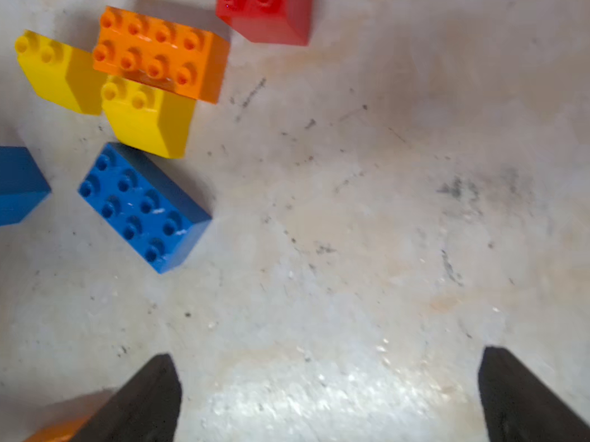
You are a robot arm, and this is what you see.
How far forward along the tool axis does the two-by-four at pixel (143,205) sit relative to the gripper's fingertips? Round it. about 10 cm
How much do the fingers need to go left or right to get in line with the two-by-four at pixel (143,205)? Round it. 10 cm to the left
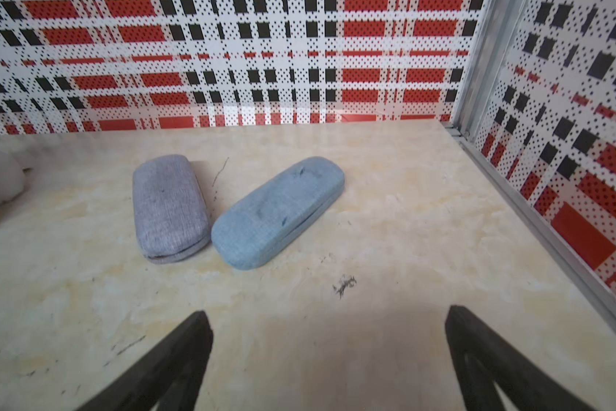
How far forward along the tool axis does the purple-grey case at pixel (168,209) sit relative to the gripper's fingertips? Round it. about 14 cm
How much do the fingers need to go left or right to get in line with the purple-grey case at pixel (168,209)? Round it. 16 cm to the left
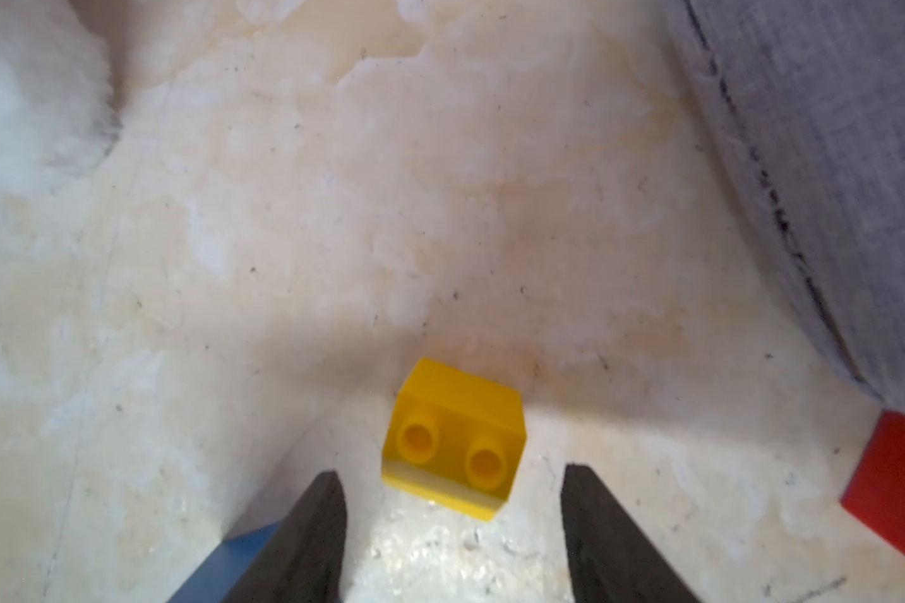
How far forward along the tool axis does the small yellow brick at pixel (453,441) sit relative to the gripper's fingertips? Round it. about 1 cm
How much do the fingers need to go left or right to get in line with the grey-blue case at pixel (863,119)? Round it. 8 cm to the right
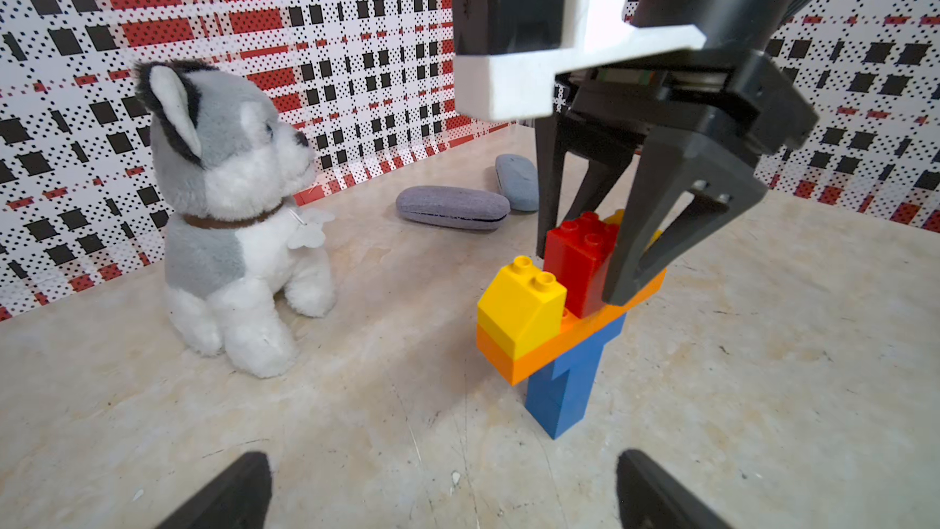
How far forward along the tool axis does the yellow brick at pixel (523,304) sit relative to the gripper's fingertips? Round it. about 9 cm
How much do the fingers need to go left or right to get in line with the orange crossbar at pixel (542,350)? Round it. 6 cm to the right
